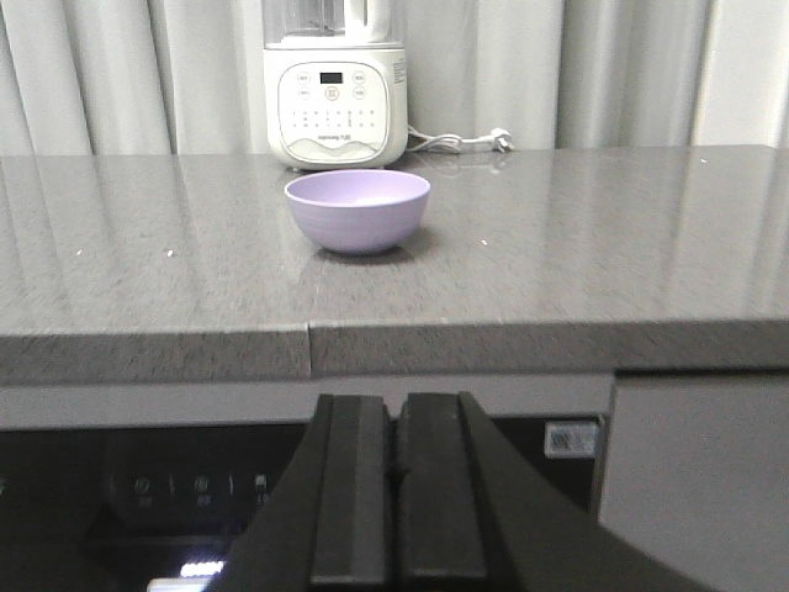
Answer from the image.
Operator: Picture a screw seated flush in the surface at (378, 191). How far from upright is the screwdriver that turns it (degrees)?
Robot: 58
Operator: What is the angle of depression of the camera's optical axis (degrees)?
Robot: 25
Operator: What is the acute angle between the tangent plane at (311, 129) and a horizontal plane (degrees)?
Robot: 86
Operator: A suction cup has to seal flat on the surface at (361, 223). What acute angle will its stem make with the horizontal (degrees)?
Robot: 18
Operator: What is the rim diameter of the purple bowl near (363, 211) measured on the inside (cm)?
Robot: 13
